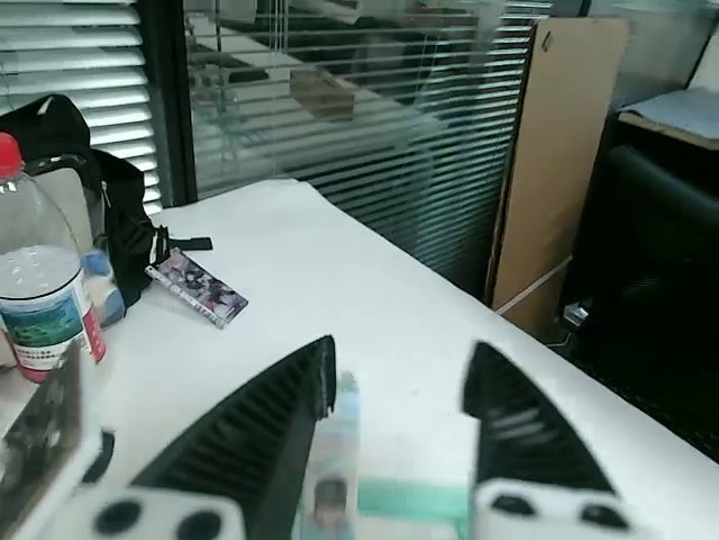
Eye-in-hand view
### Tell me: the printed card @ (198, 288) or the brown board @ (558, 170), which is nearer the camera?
It's the printed card.

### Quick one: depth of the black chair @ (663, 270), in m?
0.531 m from the camera.

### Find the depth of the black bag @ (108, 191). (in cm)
Close to 44.8 cm.

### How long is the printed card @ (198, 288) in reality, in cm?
I'd put the printed card @ (198, 288) at 9.3 cm.

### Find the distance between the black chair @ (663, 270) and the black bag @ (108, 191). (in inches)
The distance is about 21.5 in.

